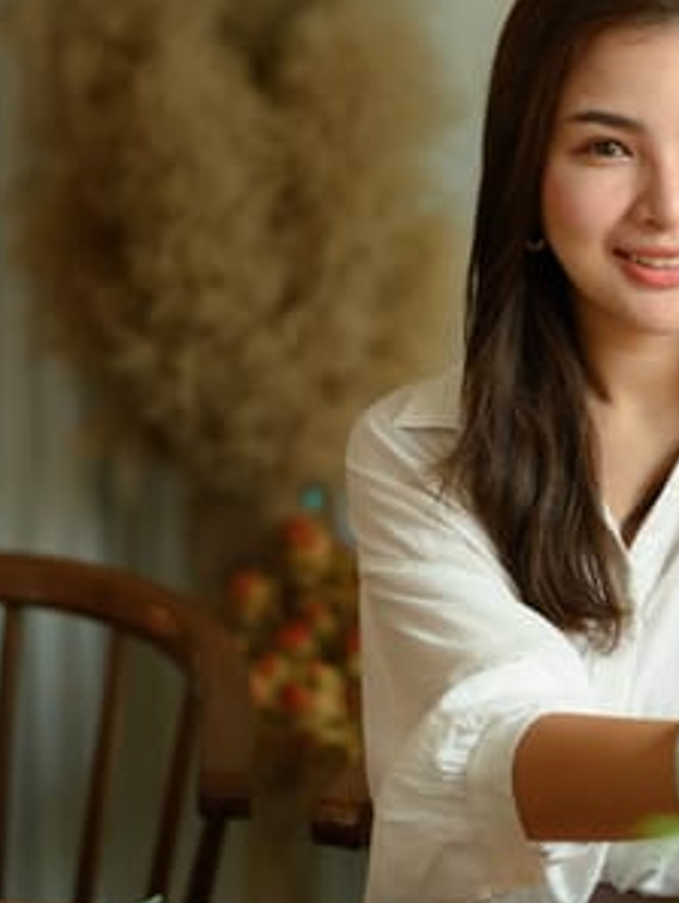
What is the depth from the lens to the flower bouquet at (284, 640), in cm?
222.5
